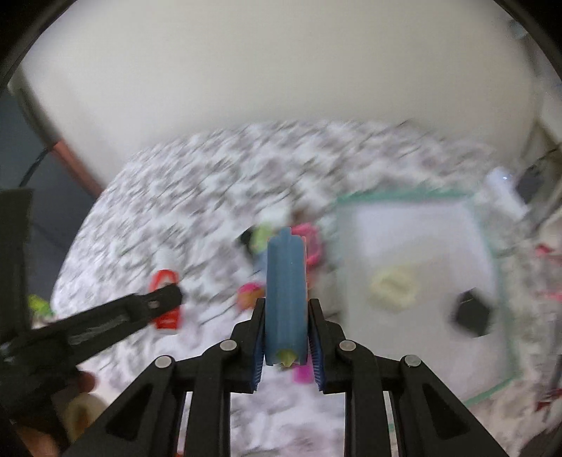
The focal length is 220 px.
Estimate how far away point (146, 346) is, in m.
0.269
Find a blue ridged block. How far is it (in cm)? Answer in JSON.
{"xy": [286, 292], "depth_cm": 10.2}
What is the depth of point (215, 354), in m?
0.070
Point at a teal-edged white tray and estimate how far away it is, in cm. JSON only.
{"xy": [415, 246], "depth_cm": 25.5}
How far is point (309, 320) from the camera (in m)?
0.101
